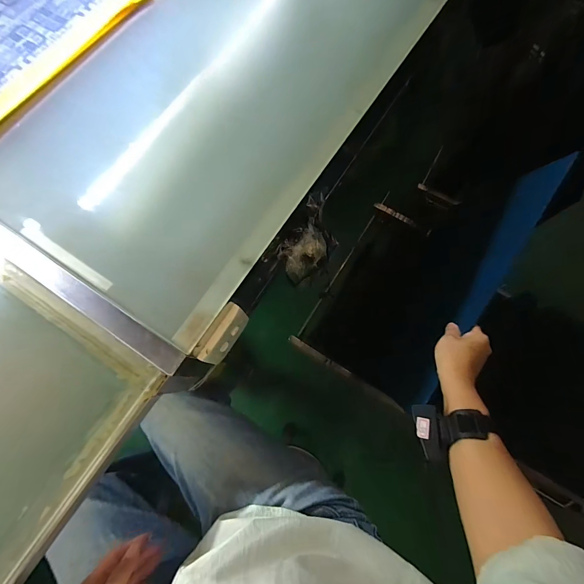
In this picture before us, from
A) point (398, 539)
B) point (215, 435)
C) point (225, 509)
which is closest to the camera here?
point (225, 509)

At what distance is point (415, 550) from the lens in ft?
2.943

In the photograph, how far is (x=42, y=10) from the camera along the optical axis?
0.508 metres

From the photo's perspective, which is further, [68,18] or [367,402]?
[367,402]

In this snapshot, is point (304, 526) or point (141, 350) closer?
point (304, 526)

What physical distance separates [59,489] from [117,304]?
20.8 centimetres

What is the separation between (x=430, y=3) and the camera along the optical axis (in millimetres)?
509

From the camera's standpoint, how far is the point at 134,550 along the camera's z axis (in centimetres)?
38.8

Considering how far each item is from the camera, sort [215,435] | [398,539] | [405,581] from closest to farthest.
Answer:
1. [405,581]
2. [215,435]
3. [398,539]

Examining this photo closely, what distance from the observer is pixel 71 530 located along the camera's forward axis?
0.467 metres

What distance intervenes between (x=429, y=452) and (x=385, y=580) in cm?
14.6

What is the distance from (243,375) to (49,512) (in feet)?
2.185

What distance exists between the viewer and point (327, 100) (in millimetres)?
522

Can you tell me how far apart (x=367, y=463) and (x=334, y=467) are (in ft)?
0.358

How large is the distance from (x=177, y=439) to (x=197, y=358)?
0.528 feet

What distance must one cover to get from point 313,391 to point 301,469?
0.592 metres

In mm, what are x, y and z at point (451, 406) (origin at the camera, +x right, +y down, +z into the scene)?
(220, 158, 426)

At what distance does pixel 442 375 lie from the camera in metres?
0.455

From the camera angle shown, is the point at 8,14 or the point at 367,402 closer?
the point at 8,14

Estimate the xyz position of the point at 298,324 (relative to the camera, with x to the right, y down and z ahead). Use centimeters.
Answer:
(2.2, 11.2, 105.6)

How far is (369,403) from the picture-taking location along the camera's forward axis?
3.380 ft

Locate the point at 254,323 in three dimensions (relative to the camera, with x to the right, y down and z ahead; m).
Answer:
(-0.123, 0.102, 1.006)

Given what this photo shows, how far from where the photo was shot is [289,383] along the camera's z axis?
105.1 cm
